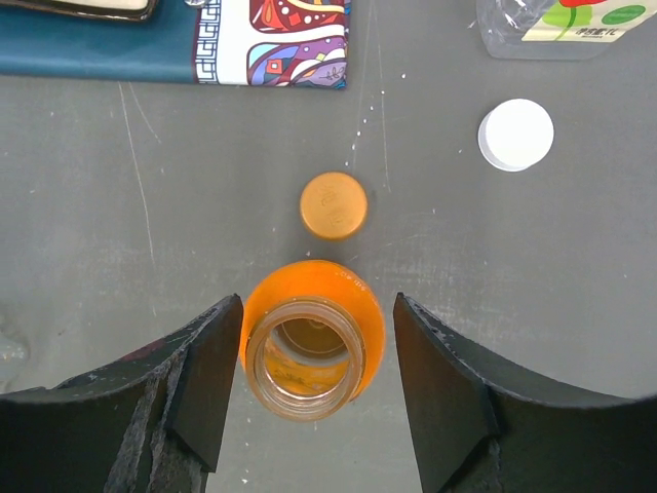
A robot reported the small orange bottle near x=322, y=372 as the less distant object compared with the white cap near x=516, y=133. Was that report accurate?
Yes
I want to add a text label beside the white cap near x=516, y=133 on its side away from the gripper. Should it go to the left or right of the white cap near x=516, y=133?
Right
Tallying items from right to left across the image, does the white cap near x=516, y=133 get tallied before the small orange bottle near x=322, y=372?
Yes
